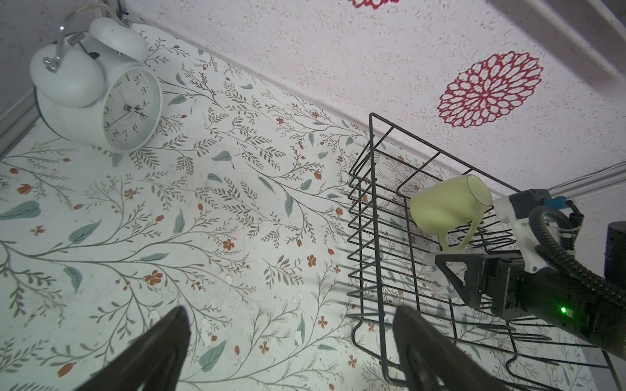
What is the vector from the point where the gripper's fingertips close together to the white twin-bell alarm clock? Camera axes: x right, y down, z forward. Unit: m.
(-0.184, -0.137, 0.107)

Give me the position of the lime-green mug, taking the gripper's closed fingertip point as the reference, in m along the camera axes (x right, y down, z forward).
(0.260, -0.038, 0.266)

